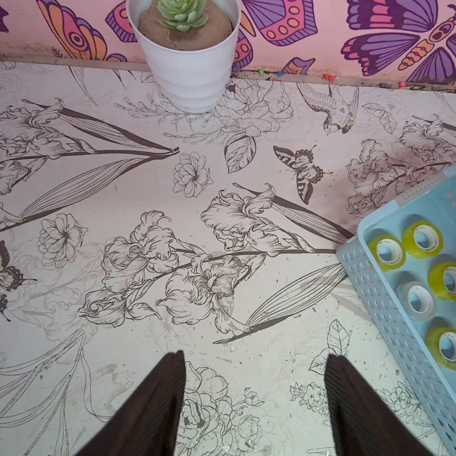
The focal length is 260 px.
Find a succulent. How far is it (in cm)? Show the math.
Pixel: (184, 16)
Edge pixels: (163, 16), (205, 16)
Apparent size = 205 - 163 = 42 px
True size ~ 4.9 cm
Distance from the camera = focal length * true size / apparent size = 260 * 4.9 / 42 = 30.3 cm
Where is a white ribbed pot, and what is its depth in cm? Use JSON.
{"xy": [191, 75], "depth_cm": 30.5}
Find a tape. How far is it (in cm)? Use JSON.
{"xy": [447, 345], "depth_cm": 33.4}
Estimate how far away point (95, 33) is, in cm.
38.9
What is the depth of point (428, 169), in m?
0.41
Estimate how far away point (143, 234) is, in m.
0.33
